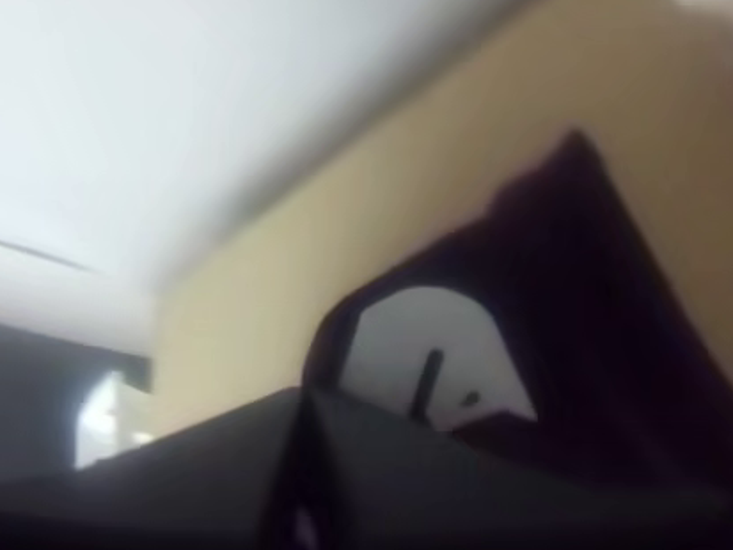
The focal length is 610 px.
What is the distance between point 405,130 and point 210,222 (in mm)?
626

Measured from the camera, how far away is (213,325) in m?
0.818

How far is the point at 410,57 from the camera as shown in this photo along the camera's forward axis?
0.762 metres

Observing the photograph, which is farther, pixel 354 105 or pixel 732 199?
pixel 354 105

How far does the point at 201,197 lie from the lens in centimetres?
104.0

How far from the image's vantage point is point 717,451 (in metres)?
0.284

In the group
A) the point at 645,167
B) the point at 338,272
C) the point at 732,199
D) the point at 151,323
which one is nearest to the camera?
the point at 732,199

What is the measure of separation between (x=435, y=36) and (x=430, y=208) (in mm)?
304

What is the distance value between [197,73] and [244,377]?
40.1 cm

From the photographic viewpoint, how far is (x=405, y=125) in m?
0.597

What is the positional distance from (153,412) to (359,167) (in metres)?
0.544

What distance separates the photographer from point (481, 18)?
70.1cm

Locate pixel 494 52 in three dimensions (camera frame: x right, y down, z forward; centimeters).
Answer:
(11.9, -20.0, 52.0)

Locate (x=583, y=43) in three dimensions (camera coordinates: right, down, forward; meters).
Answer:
(0.176, -0.181, 0.441)

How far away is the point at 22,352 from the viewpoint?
163.4cm

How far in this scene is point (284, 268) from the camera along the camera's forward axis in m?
0.708

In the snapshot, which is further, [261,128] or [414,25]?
[261,128]

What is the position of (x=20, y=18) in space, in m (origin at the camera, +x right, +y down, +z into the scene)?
(-0.430, -0.320, 0.626)

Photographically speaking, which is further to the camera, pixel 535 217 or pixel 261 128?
pixel 261 128

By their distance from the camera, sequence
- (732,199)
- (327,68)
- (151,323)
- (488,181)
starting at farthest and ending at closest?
(151,323) > (327,68) > (488,181) > (732,199)

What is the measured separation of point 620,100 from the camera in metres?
0.408

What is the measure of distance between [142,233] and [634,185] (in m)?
0.982

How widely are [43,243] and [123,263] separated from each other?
0.606 ft
